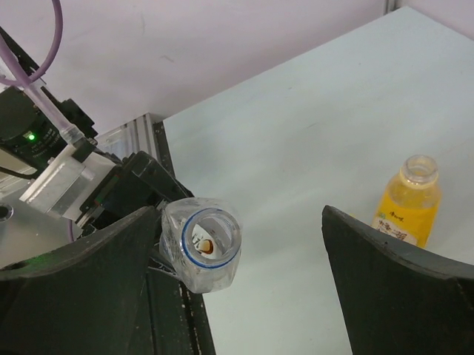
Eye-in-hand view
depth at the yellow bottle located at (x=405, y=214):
29.0 cm
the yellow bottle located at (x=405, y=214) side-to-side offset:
16.8 cm right
